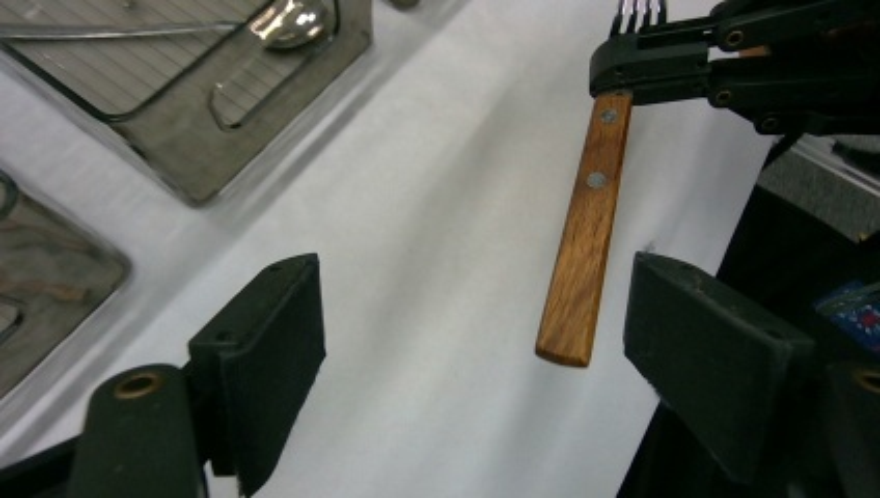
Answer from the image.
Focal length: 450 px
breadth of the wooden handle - 14 mm
